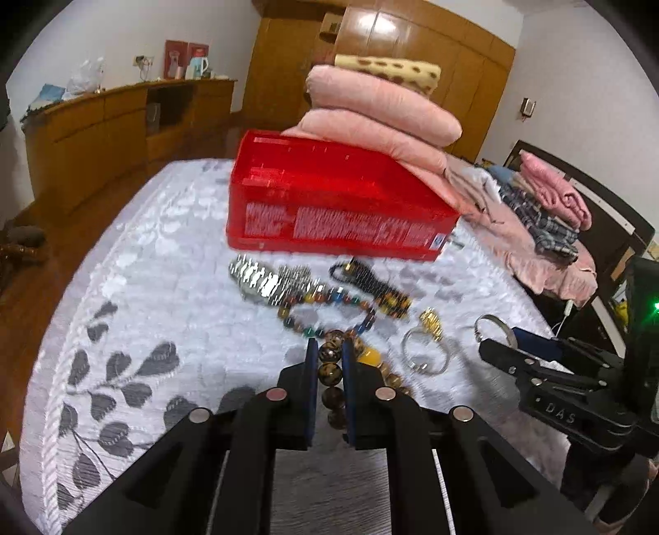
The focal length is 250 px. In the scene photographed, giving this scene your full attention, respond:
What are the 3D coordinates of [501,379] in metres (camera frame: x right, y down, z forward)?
(0.158, 0.091, 0.181)

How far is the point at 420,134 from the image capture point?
2.785 ft

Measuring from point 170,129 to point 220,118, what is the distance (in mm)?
809

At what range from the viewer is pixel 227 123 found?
2.233 m

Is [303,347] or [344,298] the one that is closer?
[303,347]

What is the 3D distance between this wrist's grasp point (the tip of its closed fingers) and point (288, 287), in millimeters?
75

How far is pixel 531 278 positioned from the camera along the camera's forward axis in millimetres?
888

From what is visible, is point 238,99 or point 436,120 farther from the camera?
point 238,99

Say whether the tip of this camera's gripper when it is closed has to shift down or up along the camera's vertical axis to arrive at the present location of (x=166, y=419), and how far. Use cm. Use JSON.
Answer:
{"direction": "down", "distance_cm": 4.3}

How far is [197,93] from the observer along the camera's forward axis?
4.871 feet

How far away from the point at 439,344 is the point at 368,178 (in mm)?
338

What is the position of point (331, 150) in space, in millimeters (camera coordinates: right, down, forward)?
(4, -218, 386)

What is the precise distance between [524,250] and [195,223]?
3.782 feet

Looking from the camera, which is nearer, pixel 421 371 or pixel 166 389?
pixel 166 389

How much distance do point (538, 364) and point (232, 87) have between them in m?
3.031

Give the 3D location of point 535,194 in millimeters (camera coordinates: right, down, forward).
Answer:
(963, -402, 838)

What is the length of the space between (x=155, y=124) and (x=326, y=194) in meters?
1.938

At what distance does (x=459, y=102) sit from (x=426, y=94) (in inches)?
99.72

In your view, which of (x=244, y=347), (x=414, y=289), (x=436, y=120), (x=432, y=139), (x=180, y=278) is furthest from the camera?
(x=432, y=139)

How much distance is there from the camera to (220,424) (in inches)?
2.43

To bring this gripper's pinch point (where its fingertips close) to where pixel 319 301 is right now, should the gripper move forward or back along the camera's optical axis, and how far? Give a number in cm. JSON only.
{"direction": "forward", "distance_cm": 7.0}

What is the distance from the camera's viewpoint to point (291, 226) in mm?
217

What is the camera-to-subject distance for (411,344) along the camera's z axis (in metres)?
0.192

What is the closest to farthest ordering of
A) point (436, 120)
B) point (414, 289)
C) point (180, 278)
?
1. point (180, 278)
2. point (414, 289)
3. point (436, 120)

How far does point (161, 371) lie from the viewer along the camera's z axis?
12.3cm

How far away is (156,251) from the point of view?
0.193 metres

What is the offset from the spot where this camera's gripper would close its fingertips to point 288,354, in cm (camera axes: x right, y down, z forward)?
(-2.7, 1.4, 3.0)
